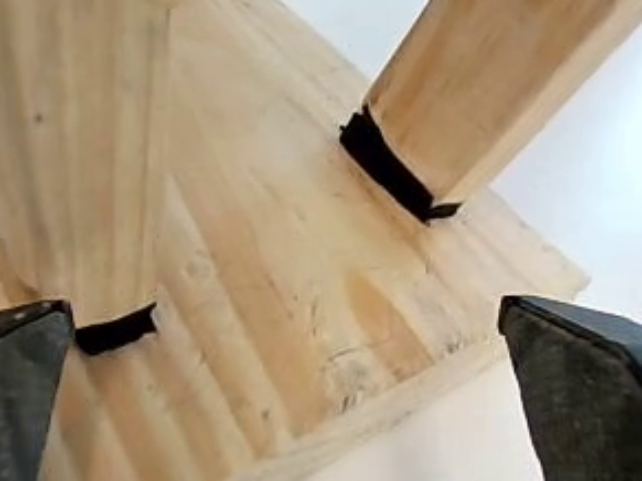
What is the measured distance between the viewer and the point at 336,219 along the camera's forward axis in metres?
0.169

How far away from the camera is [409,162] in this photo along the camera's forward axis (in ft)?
0.574

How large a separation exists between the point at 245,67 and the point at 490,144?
8.8cm

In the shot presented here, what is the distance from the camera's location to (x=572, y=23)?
0.137 meters

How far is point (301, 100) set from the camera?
20.4cm

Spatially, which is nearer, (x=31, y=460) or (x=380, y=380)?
(x=31, y=460)

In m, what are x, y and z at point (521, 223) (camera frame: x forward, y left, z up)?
(0.191, -0.055, 0.004)

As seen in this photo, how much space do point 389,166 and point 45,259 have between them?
3.93 inches

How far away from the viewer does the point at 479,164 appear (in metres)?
0.162

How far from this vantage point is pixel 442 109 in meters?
0.163

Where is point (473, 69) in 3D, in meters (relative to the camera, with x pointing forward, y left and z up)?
(0.154, -0.033, 0.037)

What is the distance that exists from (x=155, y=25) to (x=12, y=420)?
53 millimetres

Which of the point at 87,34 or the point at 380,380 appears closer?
the point at 87,34

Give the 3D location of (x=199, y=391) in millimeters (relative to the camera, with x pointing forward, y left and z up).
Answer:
(126, 23, -29)

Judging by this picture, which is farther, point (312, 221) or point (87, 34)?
point (312, 221)

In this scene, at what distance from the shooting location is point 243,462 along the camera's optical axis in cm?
11.9

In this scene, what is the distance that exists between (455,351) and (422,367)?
11 mm

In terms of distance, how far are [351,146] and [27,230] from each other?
105 millimetres

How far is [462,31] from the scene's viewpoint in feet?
0.504

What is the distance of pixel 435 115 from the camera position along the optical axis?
165mm

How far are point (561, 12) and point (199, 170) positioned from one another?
0.289ft
